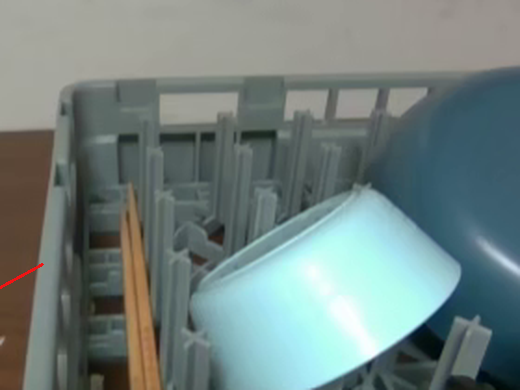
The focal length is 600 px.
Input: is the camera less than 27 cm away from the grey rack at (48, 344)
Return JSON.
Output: {"answer": true}
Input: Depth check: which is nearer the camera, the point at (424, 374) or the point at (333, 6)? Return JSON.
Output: {"answer": "point at (424, 374)"}
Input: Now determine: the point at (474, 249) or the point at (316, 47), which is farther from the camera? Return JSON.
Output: {"answer": "point at (316, 47)"}
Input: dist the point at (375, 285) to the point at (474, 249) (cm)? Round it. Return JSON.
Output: {"answer_cm": 8}
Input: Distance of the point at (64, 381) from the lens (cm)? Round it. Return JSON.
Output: {"answer_cm": 22}
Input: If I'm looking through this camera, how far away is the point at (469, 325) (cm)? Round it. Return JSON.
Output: {"answer_cm": 24}
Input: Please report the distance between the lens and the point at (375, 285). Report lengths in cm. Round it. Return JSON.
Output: {"answer_cm": 24}
